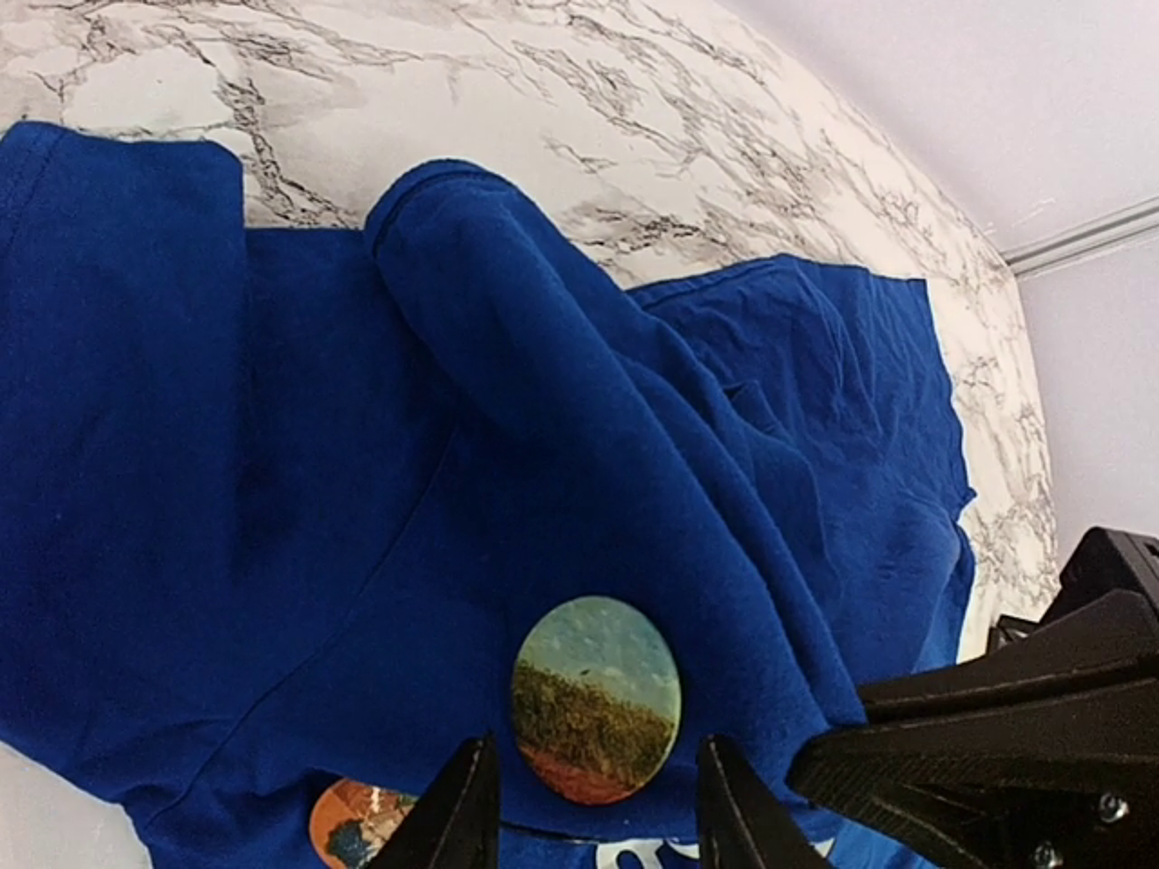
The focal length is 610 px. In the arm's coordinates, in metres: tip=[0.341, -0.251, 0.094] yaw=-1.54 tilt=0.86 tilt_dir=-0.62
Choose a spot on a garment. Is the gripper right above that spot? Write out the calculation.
Garment: at (312, 462)
Going straight down, the gripper lands at: (516, 731)
Error right in the image ≈ -0.035 m
Error up in the image ≈ 0.062 m
Image right, in the arm's axes = (cos(yaw), sin(yaw)) = (cos(-1.54), sin(-1.54)) = (0.031, -1.000)
Image up, in the arm's axes = (-sin(yaw), cos(yaw)) = (1.000, 0.031)
Move = error right × image right + error up × image up = -0.035 × (0.031, -1.000) + 0.062 × (1.000, 0.031) = (0.061, 0.037) m
New position = tip + move = (0.341, -0.251) + (0.061, 0.037) = (0.402, -0.214) m
Length of the move = √(0.061² + 0.037²) = 0.071 m
Lined up (within 0.02 m)? 0.071 ≥ 0.02, so no
